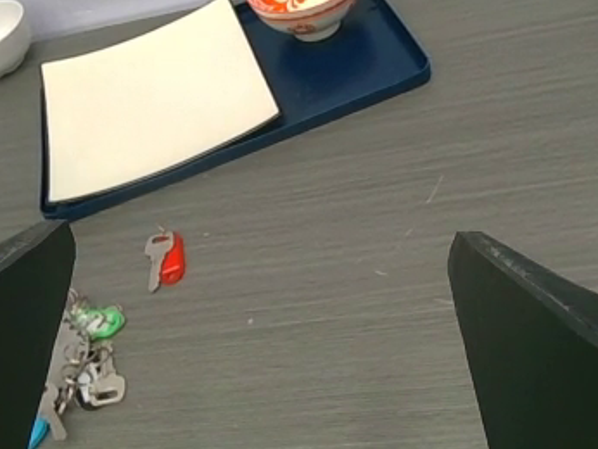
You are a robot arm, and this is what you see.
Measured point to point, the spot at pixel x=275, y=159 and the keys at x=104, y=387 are 22.1 cm apart.
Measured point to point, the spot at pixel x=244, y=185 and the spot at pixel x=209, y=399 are 18.1 cm apart.
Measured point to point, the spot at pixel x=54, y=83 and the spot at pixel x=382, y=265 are 39.7 cm apart.
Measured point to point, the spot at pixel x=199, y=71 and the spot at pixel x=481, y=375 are 54.0 cm apart.
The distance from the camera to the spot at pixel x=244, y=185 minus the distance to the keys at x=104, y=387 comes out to 8.6 cm.
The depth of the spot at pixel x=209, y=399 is 44.3 cm.
